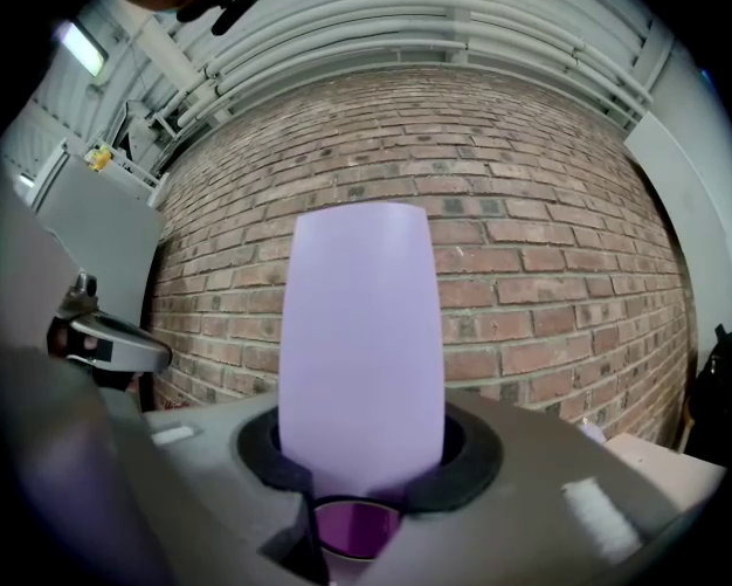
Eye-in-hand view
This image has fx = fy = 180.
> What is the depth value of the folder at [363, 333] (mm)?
65 millimeters.
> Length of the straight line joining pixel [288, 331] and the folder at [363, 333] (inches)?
1.2 inches.
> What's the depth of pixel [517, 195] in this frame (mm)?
289 millimeters.
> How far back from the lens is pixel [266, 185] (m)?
0.431 meters.
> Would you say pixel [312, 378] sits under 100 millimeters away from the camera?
Yes.
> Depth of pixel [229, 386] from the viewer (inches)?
12.5 inches.
